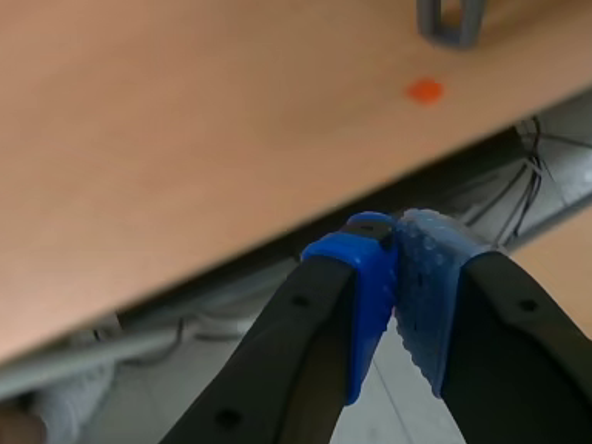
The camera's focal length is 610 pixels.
How far away from the viewer does the spot at (552,341) sit?
=> I'd estimate 79 mm.
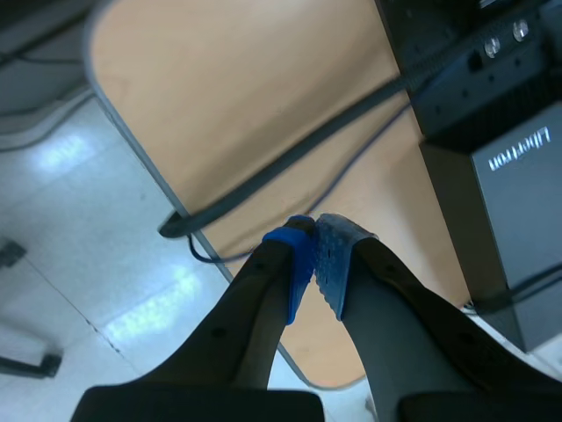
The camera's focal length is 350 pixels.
How far away from the viewer does the wooden desk near (263,105) sit?
=> I'd estimate 307 mm.
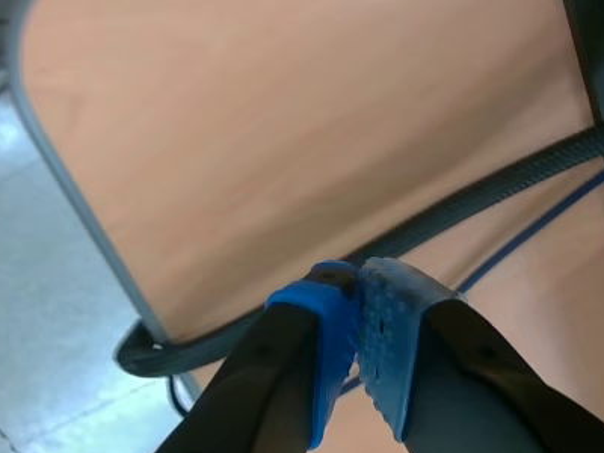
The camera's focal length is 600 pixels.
How far away from the viewer does the spot at (97,240) sit?
=> I'd estimate 288 mm.
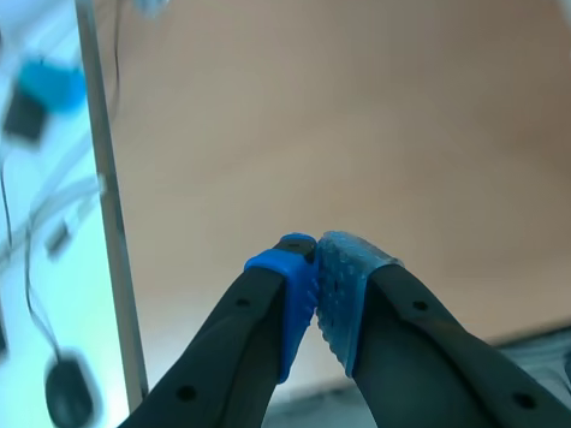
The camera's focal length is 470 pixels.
How far away from the viewer does the spot at (414,245) sit?
=> I'd estimate 454 mm.
